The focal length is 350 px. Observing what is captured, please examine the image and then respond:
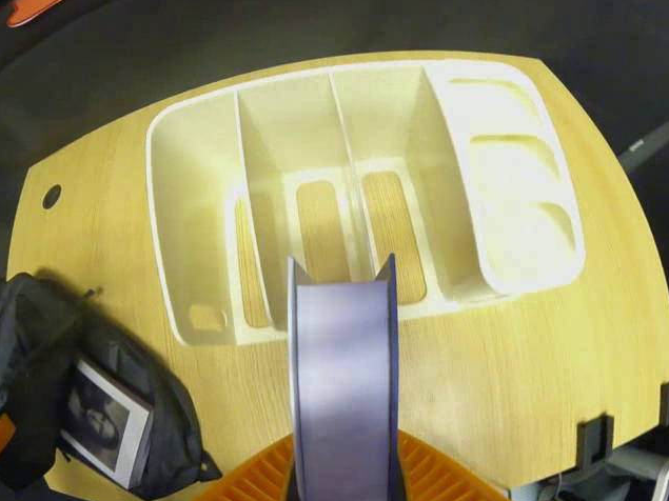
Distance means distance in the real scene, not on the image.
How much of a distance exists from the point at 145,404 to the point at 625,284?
25.98 inches

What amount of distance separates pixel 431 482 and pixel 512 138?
279 mm

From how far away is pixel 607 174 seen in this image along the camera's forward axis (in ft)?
1.28

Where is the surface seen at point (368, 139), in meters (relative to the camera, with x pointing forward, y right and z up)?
(0.360, 0.037, 0.143)

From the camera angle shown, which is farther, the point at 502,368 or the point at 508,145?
the point at 502,368

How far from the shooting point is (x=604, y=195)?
381 millimetres

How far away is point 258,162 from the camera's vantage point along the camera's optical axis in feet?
1.01

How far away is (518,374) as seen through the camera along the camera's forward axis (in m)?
0.32

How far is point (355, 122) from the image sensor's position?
0.32 meters

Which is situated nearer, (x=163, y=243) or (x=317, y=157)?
(x=163, y=243)

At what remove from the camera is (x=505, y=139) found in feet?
0.80

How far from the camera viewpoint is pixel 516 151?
0.790 ft

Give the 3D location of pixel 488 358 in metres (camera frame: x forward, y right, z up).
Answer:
(0.332, 0.174, -0.132)

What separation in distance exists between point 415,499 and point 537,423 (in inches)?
13.73

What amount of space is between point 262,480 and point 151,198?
0.858 feet

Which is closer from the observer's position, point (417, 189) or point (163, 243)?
point (163, 243)

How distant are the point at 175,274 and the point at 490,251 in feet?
0.85

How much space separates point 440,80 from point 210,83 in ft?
1.42

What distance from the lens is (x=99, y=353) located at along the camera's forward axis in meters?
0.35

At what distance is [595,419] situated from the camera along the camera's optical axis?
28.4 cm

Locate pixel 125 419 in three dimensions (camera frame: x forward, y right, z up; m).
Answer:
(0.311, -0.266, -0.226)
